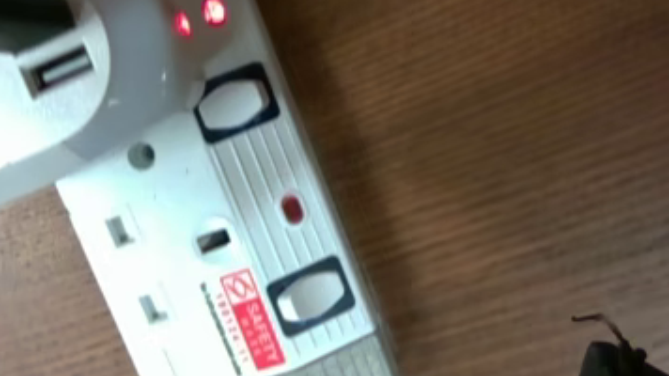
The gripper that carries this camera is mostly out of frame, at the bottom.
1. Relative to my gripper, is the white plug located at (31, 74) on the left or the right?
Easy: left.
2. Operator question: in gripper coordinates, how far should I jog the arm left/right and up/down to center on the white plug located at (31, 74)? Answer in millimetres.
Shift 52mm to the left and 33mm up.
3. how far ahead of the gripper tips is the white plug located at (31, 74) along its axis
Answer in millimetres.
About 46mm along the axis.
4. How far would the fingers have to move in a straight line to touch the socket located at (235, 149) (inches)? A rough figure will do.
I'd put it at 3in.
